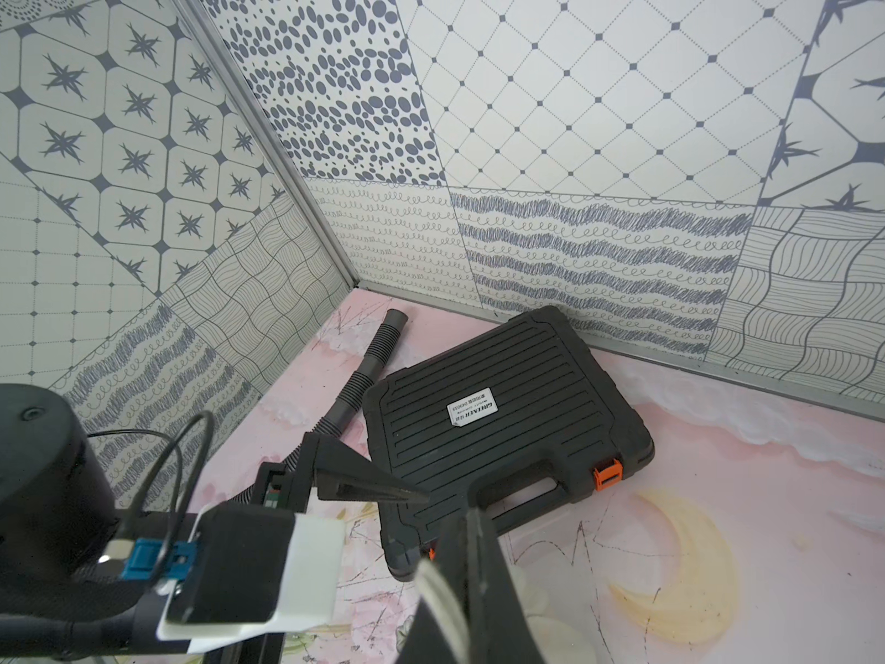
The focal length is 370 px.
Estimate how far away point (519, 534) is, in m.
0.503
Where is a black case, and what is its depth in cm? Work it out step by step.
Position in the image: (565, 425)
Endpoints: (449, 350), (528, 521)
Span in the image = sqrt((528 - 449)^2 + (521 - 350)^2) = 188 px
Actual span ≈ 26.9 cm
Distance = focal length * actual span / span in the image = 370 * 26.9 / 188 = 52.9 cm
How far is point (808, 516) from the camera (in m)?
0.439
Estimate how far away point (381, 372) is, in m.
0.729
